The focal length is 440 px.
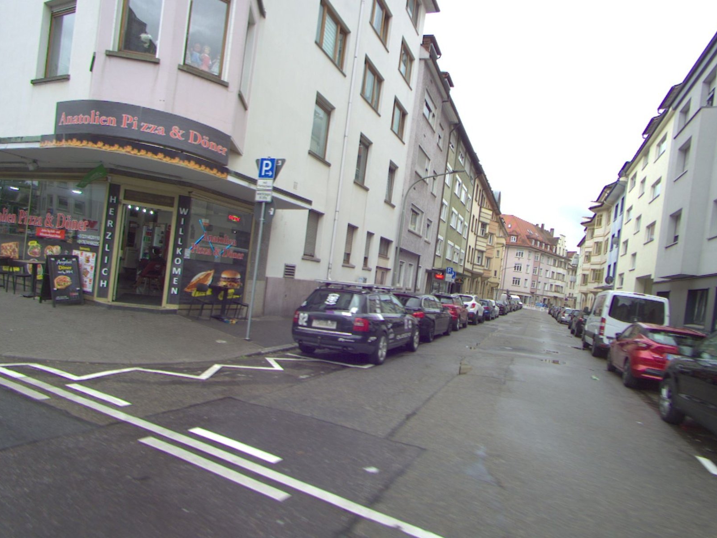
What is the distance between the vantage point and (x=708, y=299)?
19127 millimetres

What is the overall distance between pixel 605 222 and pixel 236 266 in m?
52.5

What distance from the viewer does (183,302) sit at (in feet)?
33.1

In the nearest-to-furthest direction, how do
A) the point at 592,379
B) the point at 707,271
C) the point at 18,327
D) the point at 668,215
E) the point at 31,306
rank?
the point at 18,327, the point at 31,306, the point at 592,379, the point at 707,271, the point at 668,215

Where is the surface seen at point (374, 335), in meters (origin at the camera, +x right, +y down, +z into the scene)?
(0.31, 1.23, 8.46)

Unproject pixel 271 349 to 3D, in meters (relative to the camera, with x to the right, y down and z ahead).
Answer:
(-1.77, 1.56, 8.94)

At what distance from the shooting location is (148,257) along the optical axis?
15000mm

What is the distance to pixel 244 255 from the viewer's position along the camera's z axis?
38.8 ft

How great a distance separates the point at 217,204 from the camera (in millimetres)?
10789

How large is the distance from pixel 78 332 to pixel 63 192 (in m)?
7.37

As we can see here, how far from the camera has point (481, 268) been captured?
5215 cm

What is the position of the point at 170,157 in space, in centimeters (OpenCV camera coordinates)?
(-343, -194, 811)

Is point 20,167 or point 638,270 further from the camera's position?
point 638,270

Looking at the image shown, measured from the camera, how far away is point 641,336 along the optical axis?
32.5 ft

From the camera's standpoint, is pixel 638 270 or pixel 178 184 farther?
pixel 638 270

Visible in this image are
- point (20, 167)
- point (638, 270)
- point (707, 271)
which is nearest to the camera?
point (20, 167)

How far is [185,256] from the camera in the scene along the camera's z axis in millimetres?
10053

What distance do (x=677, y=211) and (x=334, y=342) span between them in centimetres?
2112

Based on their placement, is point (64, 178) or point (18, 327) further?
point (64, 178)

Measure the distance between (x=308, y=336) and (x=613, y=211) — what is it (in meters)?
49.9

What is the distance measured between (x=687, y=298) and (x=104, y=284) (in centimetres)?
2331

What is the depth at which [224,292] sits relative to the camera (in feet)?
36.8

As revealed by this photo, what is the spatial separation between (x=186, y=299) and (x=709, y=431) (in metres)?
10.1
